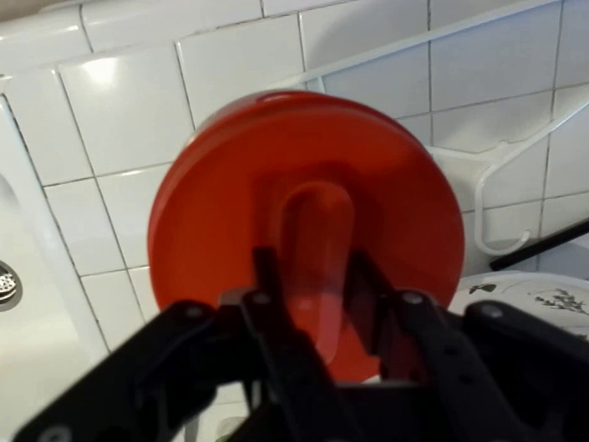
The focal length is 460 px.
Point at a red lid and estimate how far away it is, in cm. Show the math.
Position in the image: (303, 178)
Edges: (169, 169), (455, 285)
Size in the image = √((455 − 169)² + (285 − 169)²) = 309 px
Actual size ≈ 11.1 cm
Depth = focal length × actual size ÷ size in the image = 460 × 11.1 ÷ 309 = 16.5 cm
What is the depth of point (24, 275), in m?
0.78
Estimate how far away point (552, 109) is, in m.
0.43
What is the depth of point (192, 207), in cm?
15.2
